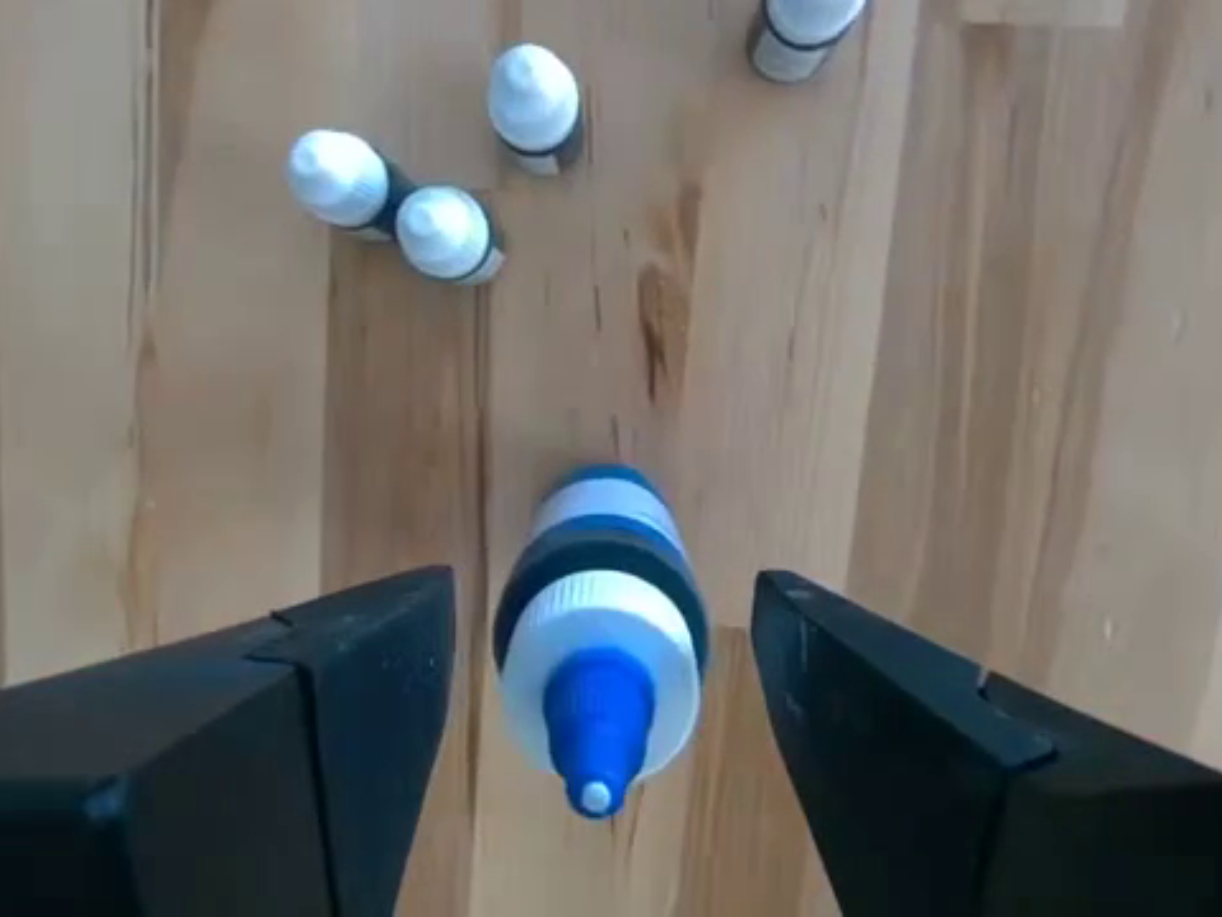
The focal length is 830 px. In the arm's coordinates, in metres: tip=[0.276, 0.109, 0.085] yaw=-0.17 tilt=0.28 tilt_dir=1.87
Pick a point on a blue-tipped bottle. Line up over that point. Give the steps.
Blue-tipped bottle: at (594, 635)
Going straight down, the gripper lands at: (618, 601)
Offset right in the image ≈ -0.003 m
Offset up in the image ≈ -0.004 m
Image right, in the arm's axes = (cos(yaw), sin(yaw)) = (cos(-0.17), sin(-0.17)) = (0.986, -0.169)
Image up, in the arm's axes = (-sin(yaw), cos(yaw)) = (0.169, 0.986)
Move = offset right × image right + offset up × image up = -0.003 × (0.986, -0.169) + (-0.004) × (0.169, 0.986) = (-0.004, -0.003) m
Goal = tip + move = (0.276, 0.109) + (-0.004, -0.003) = (0.272, 0.106) m
Length of the move = √((-0.004)² + (-0.003)²) = 0.005 m
Already lined up (within 0.02 m)? 0.005 < 0.02, so yes
